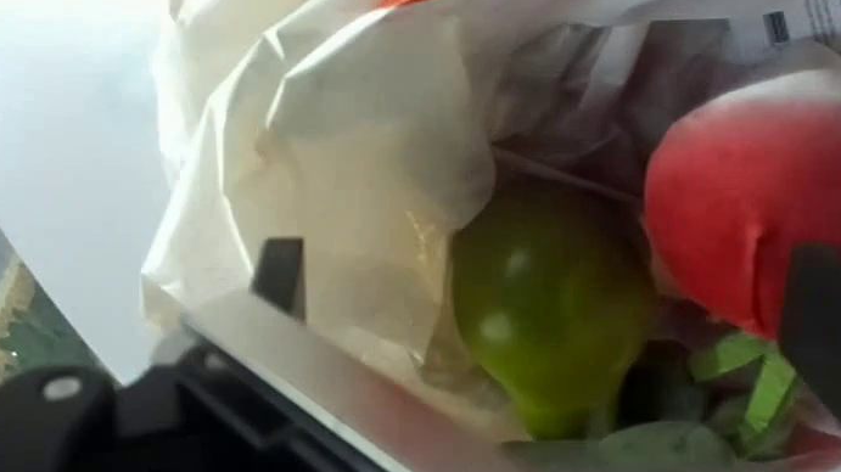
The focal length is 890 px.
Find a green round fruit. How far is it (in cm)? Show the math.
Pixel: (550, 276)
Edges: (484, 207), (620, 382)
Apparent size = sqrt((620 - 484)**2 + (382 - 207)**2) = 222 px
Actual size ~ 7.0 cm
Depth = focal length * actual size / apparent size = 890 * 7.0 / 222 = 28.1 cm
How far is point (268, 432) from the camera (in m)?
0.096
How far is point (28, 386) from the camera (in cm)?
10.0
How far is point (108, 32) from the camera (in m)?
0.325
